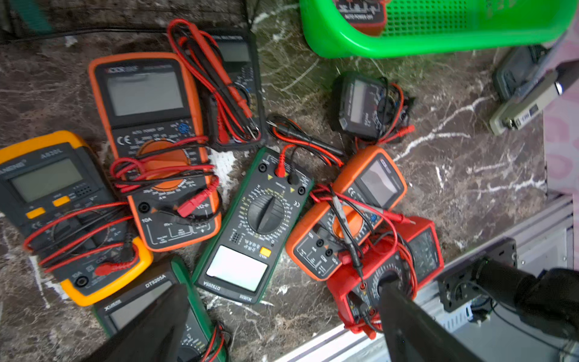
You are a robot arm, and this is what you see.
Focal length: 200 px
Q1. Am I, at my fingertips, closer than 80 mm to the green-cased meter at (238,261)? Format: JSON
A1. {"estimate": false}

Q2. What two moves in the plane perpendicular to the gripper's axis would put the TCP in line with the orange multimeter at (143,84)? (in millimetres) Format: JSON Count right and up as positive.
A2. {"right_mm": -123, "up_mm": 78}

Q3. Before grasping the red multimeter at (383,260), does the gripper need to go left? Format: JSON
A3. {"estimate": false}

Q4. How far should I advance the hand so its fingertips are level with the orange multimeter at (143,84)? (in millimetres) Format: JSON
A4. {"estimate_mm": 134}

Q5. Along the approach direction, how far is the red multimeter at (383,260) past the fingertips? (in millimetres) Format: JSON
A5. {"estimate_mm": 126}

